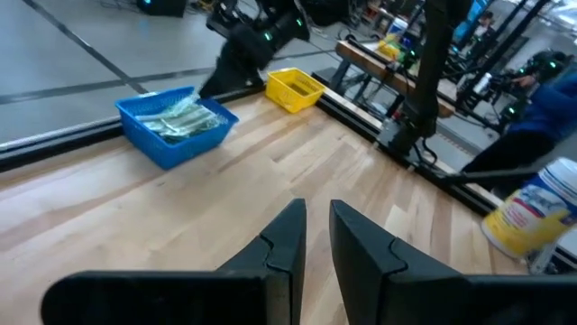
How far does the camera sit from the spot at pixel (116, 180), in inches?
14.6 inches
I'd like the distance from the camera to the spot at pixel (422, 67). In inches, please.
25.1 inches
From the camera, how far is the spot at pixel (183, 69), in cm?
252.2 centimeters
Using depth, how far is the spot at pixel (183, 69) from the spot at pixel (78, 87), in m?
0.886 meters
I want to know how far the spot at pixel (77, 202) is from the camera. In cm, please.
32.8 centimeters
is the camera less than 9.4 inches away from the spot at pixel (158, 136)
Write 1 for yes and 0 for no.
0
